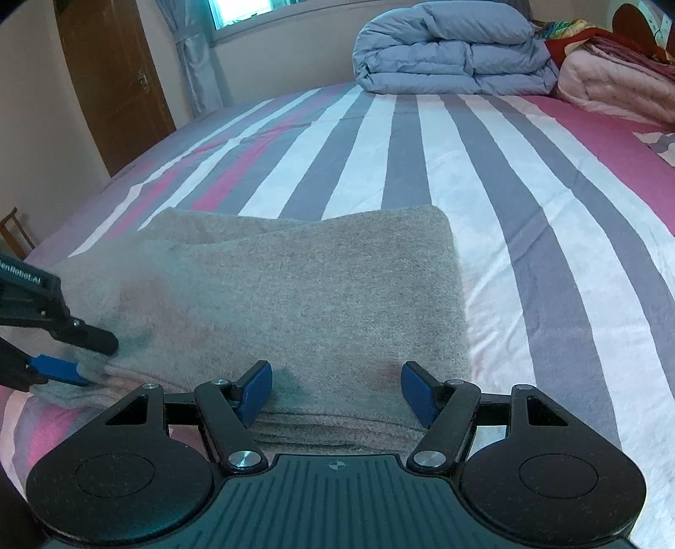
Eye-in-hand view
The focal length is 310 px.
Tell me the distance from the camera to the surface at (454, 275). Give it in mm. Roughly is fine. About 166 millimetres from the camera.
Tell me the distance from the camera to the surface at (353, 444). Give it in mm. Roughly is fine. About 121 millimetres from the camera.
Tell me the distance from the camera to the surface at (531, 84). Give it in mm. Roughly is fine. About 562 millimetres from the camera.
